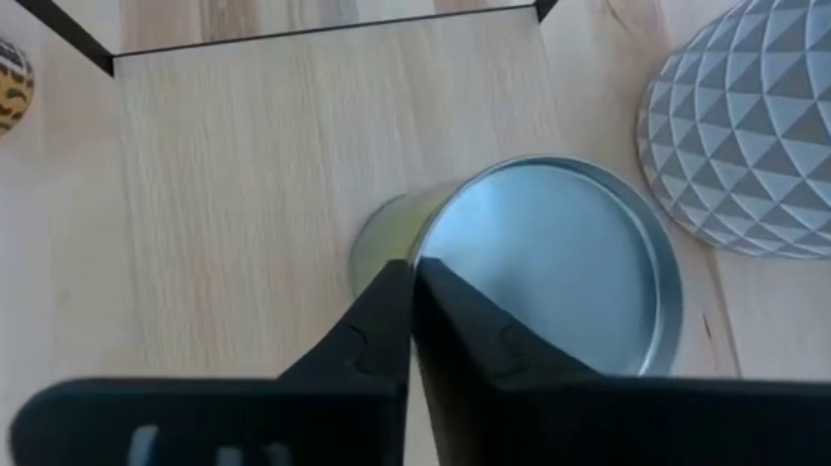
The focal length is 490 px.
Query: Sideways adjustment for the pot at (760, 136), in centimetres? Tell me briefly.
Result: Approximately 14.3 cm right.
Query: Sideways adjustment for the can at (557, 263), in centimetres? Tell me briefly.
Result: Approximately 3.7 cm right.
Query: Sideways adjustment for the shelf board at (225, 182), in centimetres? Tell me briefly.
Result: Approximately 7.3 cm left.
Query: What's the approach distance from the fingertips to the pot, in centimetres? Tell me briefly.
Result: About 9.0 cm, forward only.
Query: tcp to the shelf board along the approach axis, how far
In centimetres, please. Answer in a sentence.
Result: I'd say 11.1 cm.
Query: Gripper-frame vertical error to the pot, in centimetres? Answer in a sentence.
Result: Moving 1.2 cm up aligns it.
